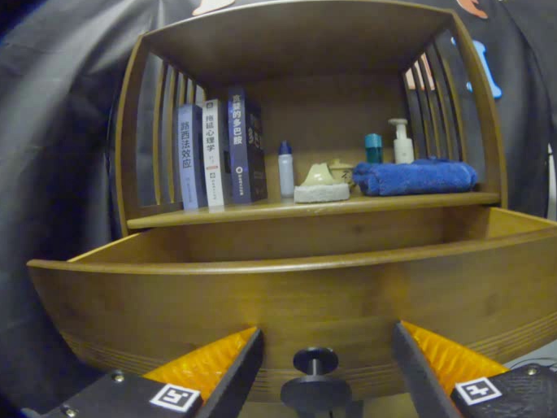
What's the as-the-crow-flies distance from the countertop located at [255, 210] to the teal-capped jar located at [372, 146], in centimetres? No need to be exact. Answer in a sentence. Taking depth into account, the countertop located at [255, 210] and the teal-capped jar located at [372, 146] are 36 centimeters apart.
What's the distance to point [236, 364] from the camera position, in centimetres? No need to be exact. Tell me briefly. Point [236, 364] is at a depth of 10 centimeters.
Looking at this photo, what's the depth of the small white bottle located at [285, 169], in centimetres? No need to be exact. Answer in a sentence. The small white bottle located at [285, 169] sits 56 centimeters from the camera.
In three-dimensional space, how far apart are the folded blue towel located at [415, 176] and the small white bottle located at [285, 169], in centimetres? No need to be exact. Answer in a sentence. The direct distance between the folded blue towel located at [415, 176] and the small white bottle located at [285, 169] works out to 29 centimeters.
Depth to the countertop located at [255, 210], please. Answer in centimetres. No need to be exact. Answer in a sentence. Seen from the camera, the countertop located at [255, 210] lies at a depth of 32 centimeters.
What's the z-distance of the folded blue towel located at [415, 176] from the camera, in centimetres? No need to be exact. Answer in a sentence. Relative to the camera, the folded blue towel located at [415, 176] sits at a depth of 34 centimeters.
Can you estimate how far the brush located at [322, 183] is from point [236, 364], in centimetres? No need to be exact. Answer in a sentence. The estimated distance from the brush located at [322, 183] to point [236, 364] is 28 centimeters.
